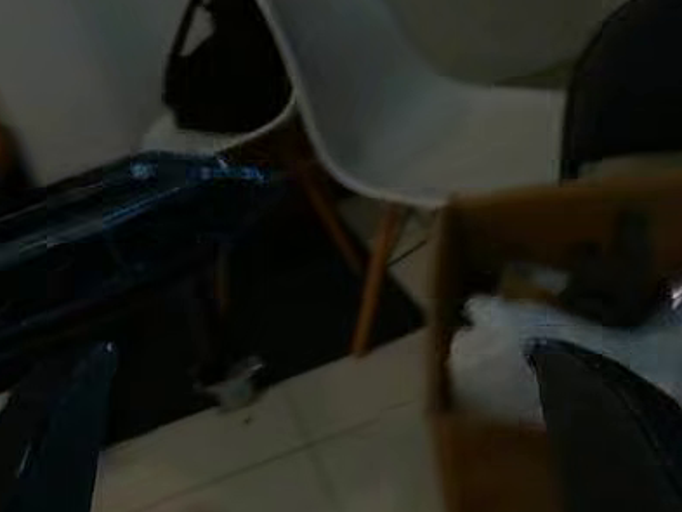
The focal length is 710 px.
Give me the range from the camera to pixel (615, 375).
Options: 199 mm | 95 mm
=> 95 mm
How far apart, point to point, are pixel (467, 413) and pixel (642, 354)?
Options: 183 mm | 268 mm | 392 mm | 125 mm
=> 125 mm
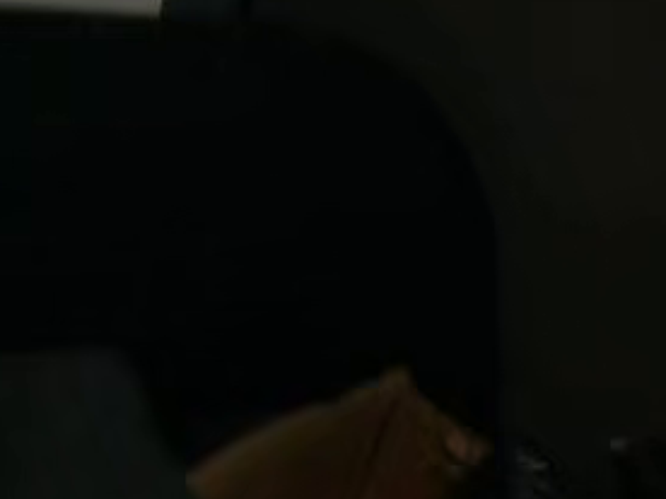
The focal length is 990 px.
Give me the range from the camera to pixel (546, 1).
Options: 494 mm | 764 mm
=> 494 mm
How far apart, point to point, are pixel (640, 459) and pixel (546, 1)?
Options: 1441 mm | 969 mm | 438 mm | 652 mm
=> 438 mm
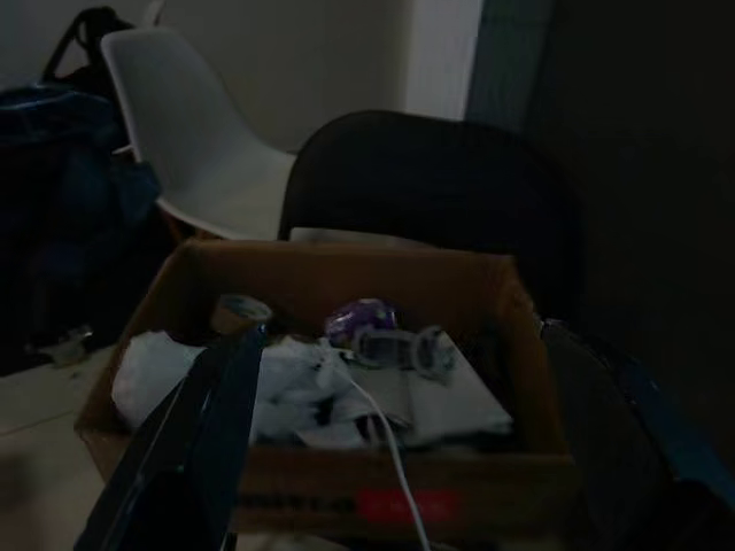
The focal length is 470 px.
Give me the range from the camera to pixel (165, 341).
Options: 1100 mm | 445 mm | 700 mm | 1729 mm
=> 445 mm
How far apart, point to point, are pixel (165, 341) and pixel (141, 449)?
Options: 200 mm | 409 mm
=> 409 mm
